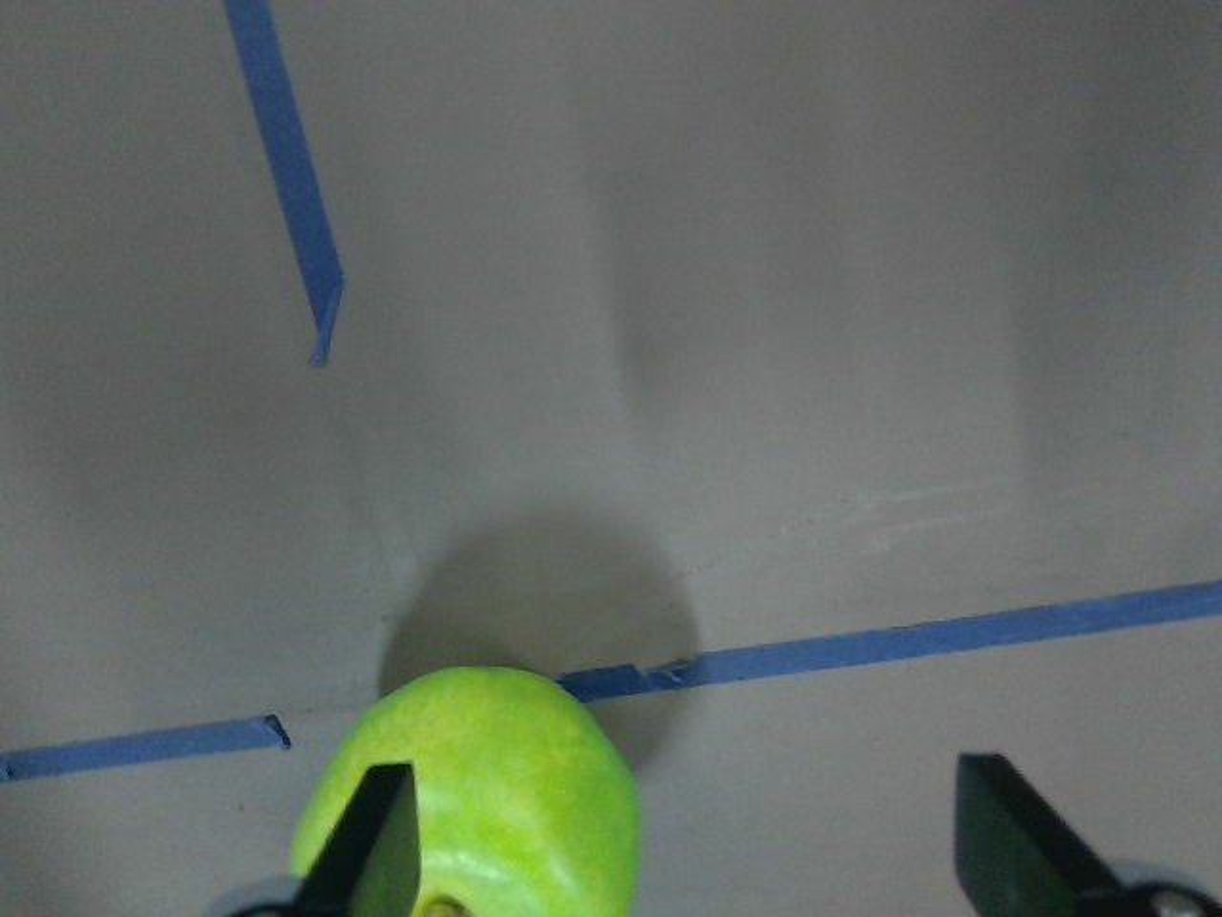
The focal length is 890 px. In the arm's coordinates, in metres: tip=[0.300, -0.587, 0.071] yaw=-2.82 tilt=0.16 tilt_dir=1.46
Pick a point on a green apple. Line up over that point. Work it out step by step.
Green apple: at (527, 803)
Going straight down, the gripper lands at: (678, 608)
Offset right in the image ≈ -0.032 m
Offset up in the image ≈ -0.020 m
Image right, in the arm's axes = (cos(yaw), sin(yaw)) = (cos(-2.82), sin(-2.82)) = (-0.949, -0.316)
Image up, in the arm's axes = (-sin(yaw), cos(yaw)) = (0.316, -0.949)
Move = offset right · image right + offset up · image up = -0.032 · (-0.949, -0.316) + (-0.020) · (0.316, -0.949) = (0.024, 0.029) m
Target = tip + move = (0.300, -0.587) + (0.024, 0.029) = (0.324, -0.558) m
Distance to move = √(0.024² + 0.029²) = 0.038 m
Lined up before moving (within 0.02 m)? 0.038 ≥ 0.02, so no
